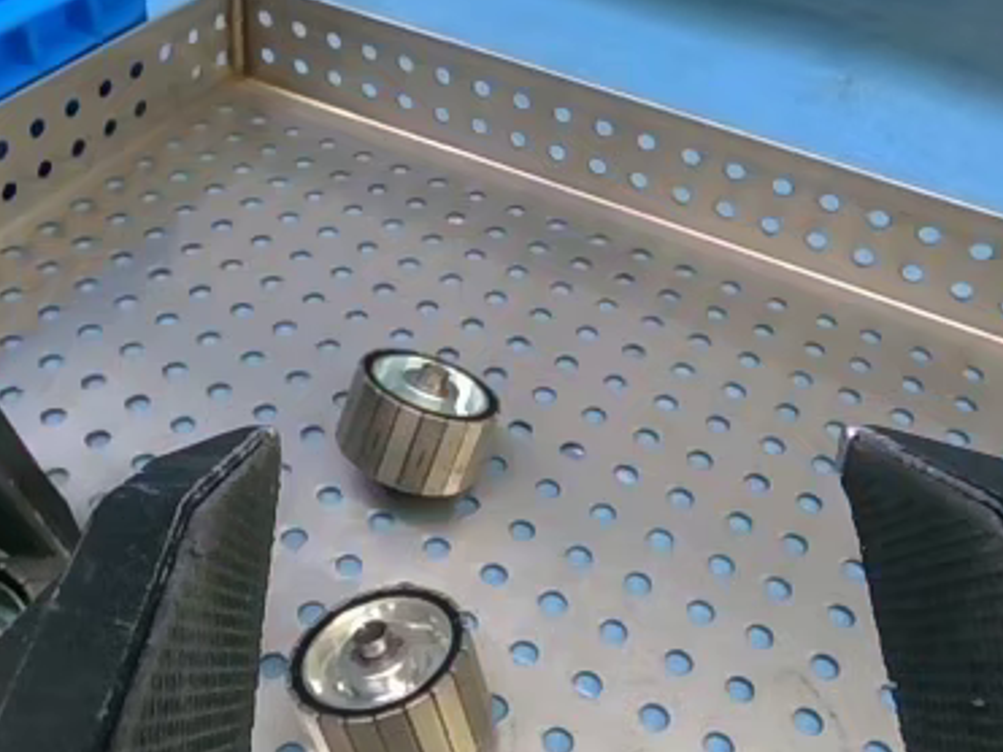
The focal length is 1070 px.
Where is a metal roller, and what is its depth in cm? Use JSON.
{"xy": [390, 691], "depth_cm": 19.4}
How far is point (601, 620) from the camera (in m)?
0.24
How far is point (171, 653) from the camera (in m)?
0.07
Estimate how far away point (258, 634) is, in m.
0.09
